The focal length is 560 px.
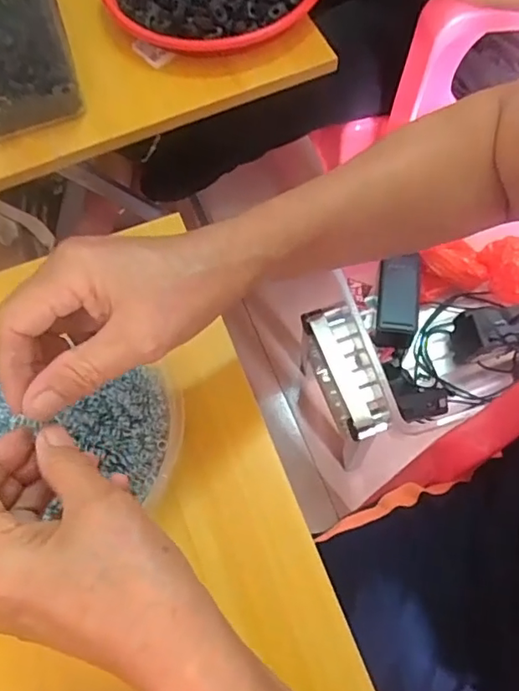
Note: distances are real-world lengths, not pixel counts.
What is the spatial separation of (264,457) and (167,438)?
0.066 metres

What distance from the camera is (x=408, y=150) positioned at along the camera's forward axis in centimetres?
32.2

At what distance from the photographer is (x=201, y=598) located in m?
0.226

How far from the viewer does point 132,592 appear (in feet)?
0.698

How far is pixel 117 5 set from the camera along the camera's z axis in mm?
596

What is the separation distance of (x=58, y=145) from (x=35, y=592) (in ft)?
1.553

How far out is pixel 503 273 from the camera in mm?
725

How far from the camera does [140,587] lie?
0.214m

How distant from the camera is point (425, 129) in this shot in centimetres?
32.5

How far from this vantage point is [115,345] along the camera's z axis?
0.264 meters

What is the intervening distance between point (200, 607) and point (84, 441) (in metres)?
0.165

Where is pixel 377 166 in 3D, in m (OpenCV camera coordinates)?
(0.068, -0.103, 0.321)

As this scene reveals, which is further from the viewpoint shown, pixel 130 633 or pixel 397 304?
pixel 397 304

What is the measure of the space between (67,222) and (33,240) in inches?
2.78

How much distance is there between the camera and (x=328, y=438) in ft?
3.019

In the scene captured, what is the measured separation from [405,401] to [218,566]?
384 mm

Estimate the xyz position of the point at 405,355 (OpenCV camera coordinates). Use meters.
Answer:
(0.193, 0.013, 0.732)

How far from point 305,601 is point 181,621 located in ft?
0.479

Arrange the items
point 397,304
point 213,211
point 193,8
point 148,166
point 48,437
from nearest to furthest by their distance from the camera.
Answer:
point 48,437
point 193,8
point 397,304
point 148,166
point 213,211

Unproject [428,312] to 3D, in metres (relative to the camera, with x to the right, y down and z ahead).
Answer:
(0.240, -0.046, 0.787)

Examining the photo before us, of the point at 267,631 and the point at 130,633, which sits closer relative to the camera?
the point at 130,633

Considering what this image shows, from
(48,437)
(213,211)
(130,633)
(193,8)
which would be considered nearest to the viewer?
(130,633)

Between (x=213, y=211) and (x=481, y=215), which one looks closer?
(x=481, y=215)
